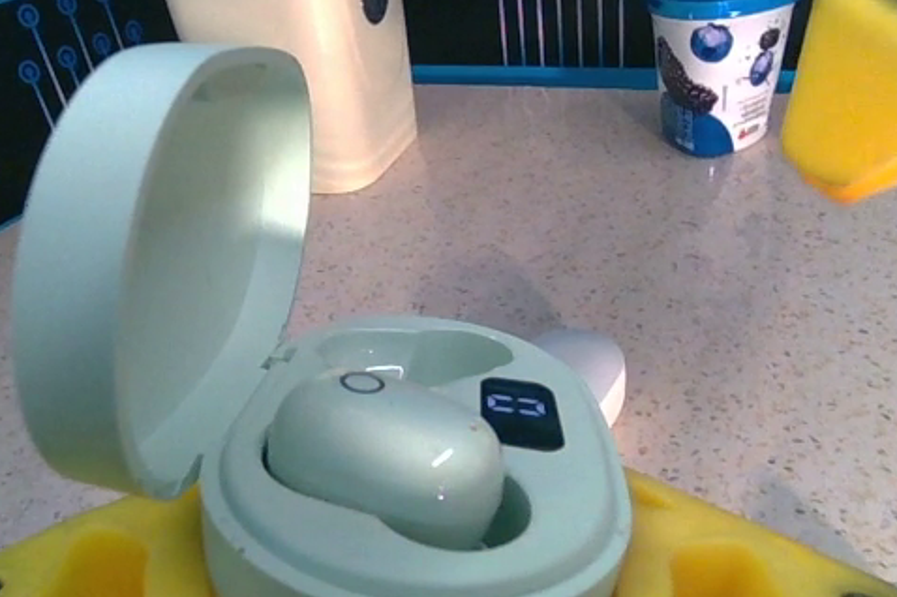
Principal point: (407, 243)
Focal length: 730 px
<question>With the camera at the origin and axes x right, y down, z forward, what are the coordinates of the seated earbud in inches?</question>
<answer>-0.1, 0.6, 2.4</answer>
